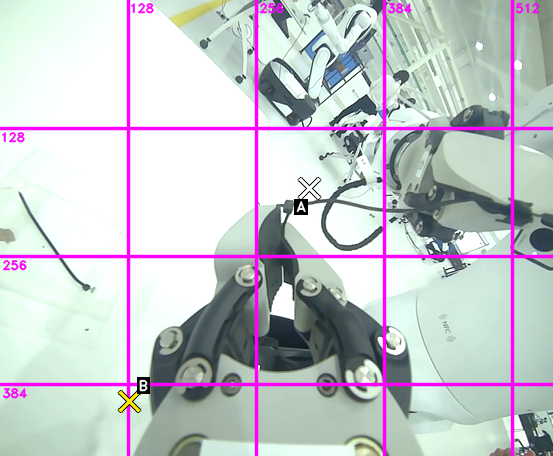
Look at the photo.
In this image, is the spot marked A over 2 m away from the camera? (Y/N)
Y

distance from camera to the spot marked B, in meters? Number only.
0.18

